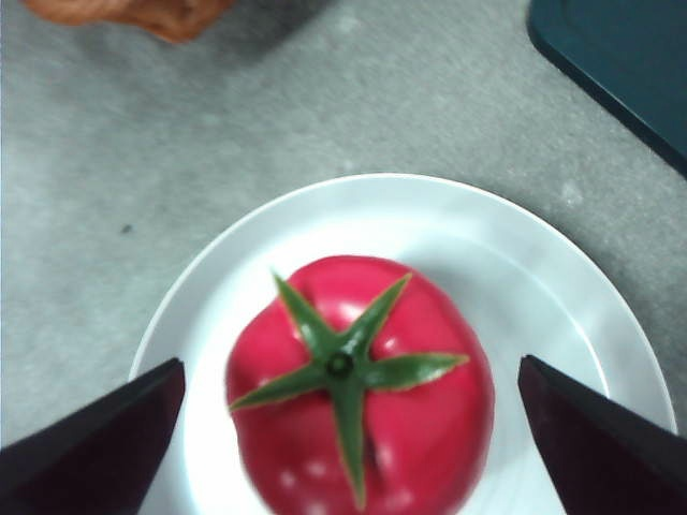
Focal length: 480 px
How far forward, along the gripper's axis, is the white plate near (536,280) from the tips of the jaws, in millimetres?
56 mm.
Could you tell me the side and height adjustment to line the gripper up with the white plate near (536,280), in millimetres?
66 mm right, then 1 mm up.
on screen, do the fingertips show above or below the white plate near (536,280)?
Below.
